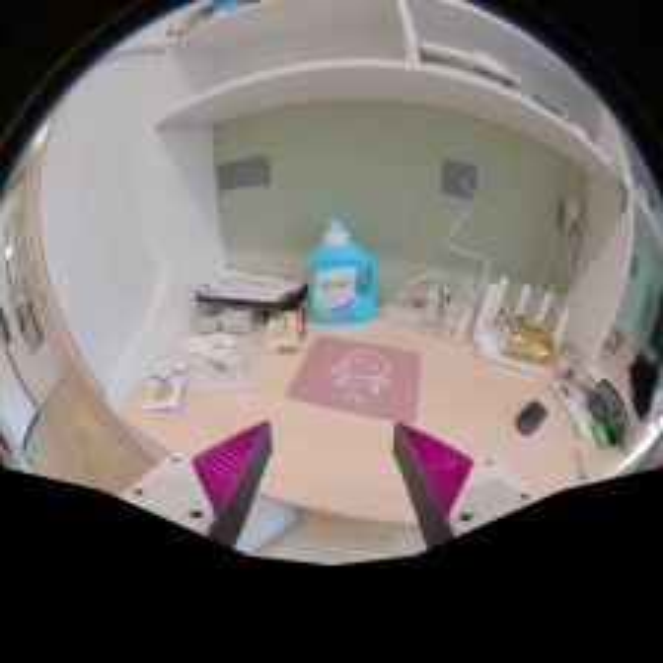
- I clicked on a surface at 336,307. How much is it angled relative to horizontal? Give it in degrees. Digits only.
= 87
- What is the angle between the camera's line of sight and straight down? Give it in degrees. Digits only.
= 53
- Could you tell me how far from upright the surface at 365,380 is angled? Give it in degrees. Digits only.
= 89
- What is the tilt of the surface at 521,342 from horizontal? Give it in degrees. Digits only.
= 51
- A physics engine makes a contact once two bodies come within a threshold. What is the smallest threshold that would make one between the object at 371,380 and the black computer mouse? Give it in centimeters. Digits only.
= 22.7
